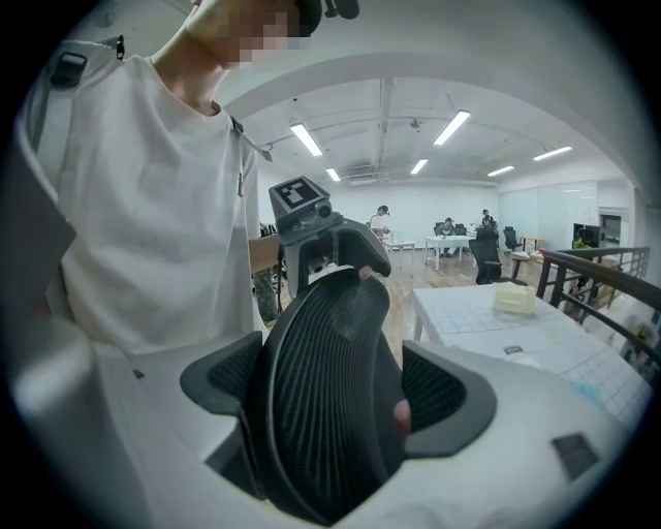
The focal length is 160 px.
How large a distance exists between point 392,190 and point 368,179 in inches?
40.12

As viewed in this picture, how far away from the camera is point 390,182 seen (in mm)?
5292

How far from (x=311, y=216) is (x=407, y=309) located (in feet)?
7.344

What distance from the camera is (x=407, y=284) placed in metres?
2.849

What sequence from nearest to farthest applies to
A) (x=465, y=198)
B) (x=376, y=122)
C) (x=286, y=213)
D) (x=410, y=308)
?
(x=286, y=213), (x=410, y=308), (x=376, y=122), (x=465, y=198)

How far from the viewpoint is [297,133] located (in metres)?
2.125

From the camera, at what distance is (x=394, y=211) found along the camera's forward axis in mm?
5446

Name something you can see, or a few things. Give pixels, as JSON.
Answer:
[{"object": "mesh backrest", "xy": [315, 394]}]

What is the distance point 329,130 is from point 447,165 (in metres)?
4.699

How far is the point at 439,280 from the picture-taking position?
9.155 ft

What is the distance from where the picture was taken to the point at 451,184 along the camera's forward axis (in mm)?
4735

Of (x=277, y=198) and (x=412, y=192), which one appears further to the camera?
(x=412, y=192)

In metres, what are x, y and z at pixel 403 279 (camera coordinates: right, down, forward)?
(1.533, 0.388, 3.153)

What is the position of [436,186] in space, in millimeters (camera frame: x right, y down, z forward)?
(3947, -2821, 4911)

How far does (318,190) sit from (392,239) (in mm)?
3514

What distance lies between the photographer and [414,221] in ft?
17.463

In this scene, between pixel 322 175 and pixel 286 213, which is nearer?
pixel 286 213

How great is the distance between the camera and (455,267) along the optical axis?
3390 mm
